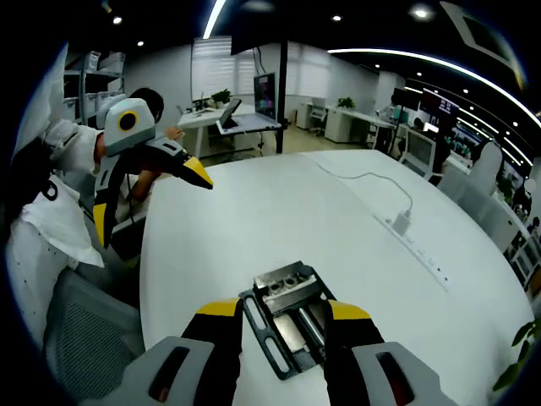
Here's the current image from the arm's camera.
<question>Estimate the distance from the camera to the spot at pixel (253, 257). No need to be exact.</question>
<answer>32 centimetres</answer>
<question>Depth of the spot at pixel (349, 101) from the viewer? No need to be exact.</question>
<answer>334 centimetres</answer>
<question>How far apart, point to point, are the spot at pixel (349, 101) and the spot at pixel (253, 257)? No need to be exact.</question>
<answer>443 centimetres</answer>
